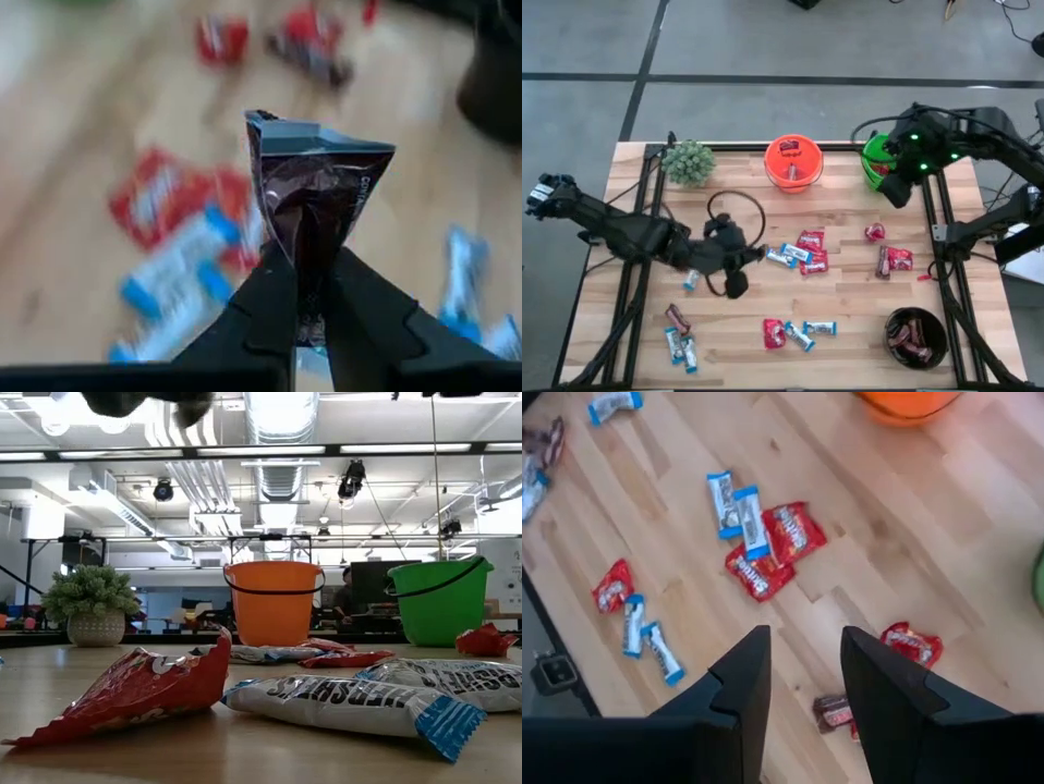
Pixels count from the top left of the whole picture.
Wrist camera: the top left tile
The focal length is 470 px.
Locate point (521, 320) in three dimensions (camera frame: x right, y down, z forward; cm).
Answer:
(20.5, 9.8, 36.6)

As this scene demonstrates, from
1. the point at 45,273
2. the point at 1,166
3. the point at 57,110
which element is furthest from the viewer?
the point at 57,110

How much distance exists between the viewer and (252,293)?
81 mm

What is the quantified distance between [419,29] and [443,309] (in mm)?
349

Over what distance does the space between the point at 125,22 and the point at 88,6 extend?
0.148 ft

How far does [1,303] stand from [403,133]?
0.371 m

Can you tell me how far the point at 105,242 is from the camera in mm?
358

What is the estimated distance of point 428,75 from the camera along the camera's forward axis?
51.1cm

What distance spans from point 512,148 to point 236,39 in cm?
30.0

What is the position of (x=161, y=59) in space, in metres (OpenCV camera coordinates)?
(-0.100, -0.137, 0.470)

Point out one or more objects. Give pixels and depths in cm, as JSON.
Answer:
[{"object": "dark brown shiny-wrapped candy", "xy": [309, 189], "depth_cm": 9.3}]

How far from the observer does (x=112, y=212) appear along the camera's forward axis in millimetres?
371

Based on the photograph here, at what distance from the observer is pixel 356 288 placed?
0.082 meters

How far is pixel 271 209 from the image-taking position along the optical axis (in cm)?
9.5

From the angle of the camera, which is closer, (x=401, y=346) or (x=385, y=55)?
(x=401, y=346)

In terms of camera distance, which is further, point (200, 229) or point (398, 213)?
point (398, 213)

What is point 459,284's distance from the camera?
0.360 metres

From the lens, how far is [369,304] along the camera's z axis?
0.076 metres
